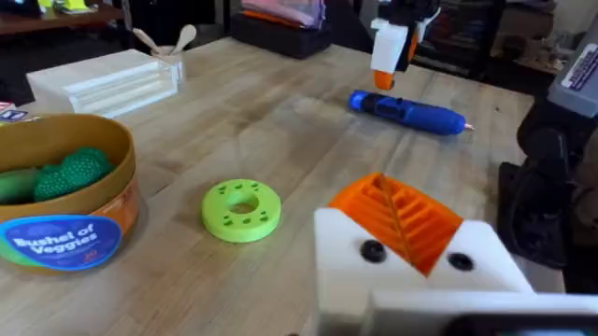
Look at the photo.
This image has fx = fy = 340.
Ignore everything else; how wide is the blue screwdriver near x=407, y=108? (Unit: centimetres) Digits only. 5
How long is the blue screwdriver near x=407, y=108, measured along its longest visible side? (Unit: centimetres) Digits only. 21
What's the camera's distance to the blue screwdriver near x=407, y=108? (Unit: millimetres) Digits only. 600
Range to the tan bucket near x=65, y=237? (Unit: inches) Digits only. 11
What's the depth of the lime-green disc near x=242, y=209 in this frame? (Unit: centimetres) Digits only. 39
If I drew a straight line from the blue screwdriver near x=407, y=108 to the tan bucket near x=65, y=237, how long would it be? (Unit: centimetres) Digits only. 53
